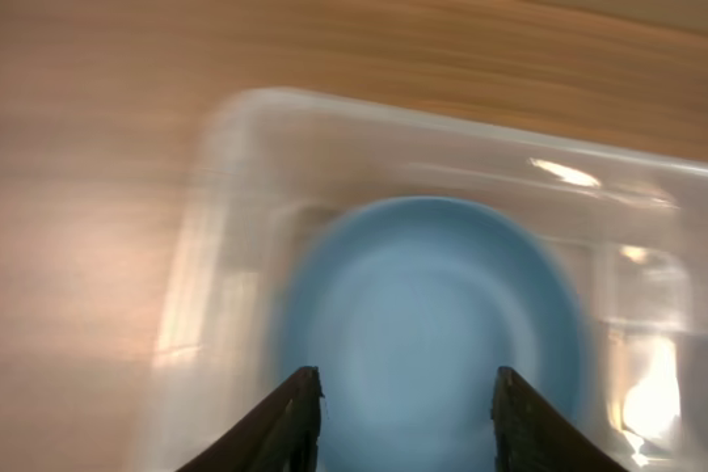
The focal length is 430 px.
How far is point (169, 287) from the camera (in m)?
0.314
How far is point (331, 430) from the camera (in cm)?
27.6
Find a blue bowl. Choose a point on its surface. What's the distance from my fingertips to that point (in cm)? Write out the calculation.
Where the fingertips would meet: pixel (406, 387), depth ≈ 9.5 cm
Blue bowl: pixel (429, 308), depth ≈ 31.3 cm
Ahead = object depth - fingertip depth = 31.3 - 9.5 = 21.8 cm
Right of the fingertips ≈ 1.4 cm
Down from the fingertips ≈ 1.9 cm
Straight-line distance = √(ahead² + right² + down²) = √(21.8² + 1.4² + 1.9²) = 21.9 cm
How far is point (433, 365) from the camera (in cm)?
30.3
